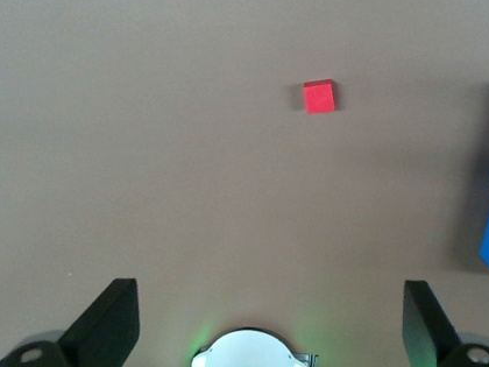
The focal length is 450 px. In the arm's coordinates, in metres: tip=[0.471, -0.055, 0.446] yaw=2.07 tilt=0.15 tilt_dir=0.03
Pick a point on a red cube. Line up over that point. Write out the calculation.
Red cube: at (318, 92)
Going straight down, the gripper lands at: (314, 114)
Gap right in the picture ~ 0.006 m
Gap up in the picture ~ 0.028 m
Picture right, in the arm's axes = (cos(yaw), sin(yaw)) = (cos(2.07), sin(2.07)) = (-0.479, 0.878)
Picture up, in the arm's axes = (-sin(yaw), cos(yaw)) = (-0.878, -0.479)
Move = gap right * picture right + gap up * picture up = 0.006 * (-0.479, 0.878) + 0.028 * (-0.878, -0.479) = (-0.027, -0.008) m
Target = tip + move = (0.471, -0.055) + (-0.027, -0.008) = (0.444, -0.063) m
Length of the move = sqrt((-0.027)**2 + (-0.008)**2) = 0.028 m
Lined up before the move (within 0.02 m)? 0.028 >= 0.02, so no
